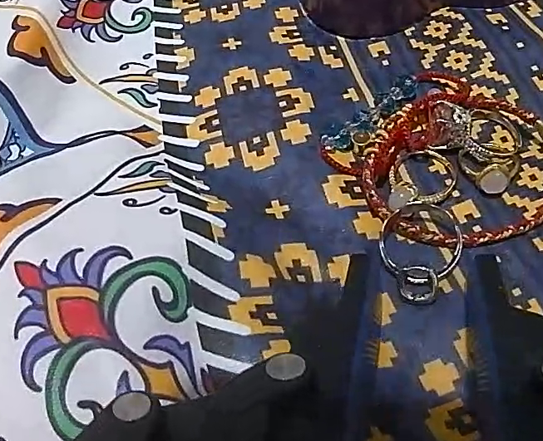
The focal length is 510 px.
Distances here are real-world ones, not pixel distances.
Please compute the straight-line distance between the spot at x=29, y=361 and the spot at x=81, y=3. about 14.4 cm
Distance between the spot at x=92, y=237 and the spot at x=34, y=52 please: about 8.6 cm
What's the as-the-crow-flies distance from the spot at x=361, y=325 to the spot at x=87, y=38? about 15.3 cm
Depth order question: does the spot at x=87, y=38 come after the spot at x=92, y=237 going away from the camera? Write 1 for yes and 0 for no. 1
